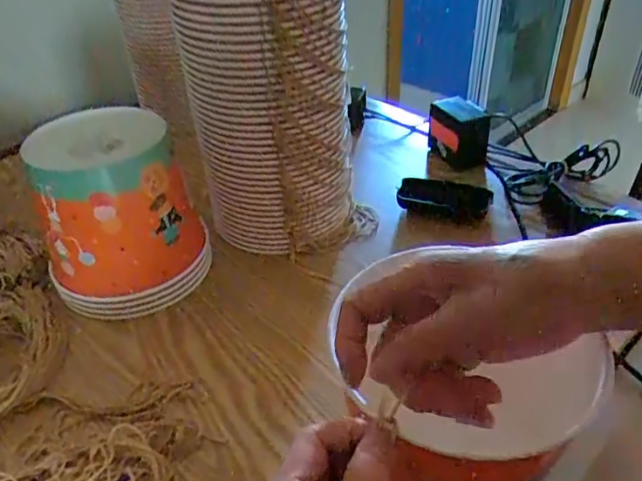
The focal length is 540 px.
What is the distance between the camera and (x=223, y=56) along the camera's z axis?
47.9 centimetres

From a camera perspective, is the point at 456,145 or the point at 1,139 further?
the point at 1,139

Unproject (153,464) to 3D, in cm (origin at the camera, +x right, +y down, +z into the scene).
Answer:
(-11.6, 15.6, 37.7)

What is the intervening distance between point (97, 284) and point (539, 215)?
0.504 m

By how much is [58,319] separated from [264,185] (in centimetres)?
24.1

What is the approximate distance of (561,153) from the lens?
2438mm

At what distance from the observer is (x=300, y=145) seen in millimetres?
535

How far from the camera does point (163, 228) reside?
0.523 metres

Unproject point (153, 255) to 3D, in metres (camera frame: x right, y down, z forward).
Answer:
(-0.161, 0.015, 0.521)

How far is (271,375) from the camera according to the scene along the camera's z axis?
18.78 inches

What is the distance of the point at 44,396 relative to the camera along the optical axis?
45.7 cm

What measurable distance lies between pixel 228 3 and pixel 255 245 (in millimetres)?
254

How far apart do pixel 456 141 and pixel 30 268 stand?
0.553 meters

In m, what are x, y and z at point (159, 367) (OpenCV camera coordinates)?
(-0.146, 0.114, 0.489)

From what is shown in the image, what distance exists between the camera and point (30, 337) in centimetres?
50.7

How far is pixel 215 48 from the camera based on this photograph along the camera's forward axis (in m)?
0.477

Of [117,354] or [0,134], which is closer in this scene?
[117,354]

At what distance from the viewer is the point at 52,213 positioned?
487 millimetres

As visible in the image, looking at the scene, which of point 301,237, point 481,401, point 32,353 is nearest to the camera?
point 481,401

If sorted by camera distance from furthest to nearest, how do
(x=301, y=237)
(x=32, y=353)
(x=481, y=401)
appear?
(x=301, y=237) > (x=32, y=353) > (x=481, y=401)

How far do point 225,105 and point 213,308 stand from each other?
203mm

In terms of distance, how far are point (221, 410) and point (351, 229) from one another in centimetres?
26.8

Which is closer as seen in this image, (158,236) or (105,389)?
(105,389)
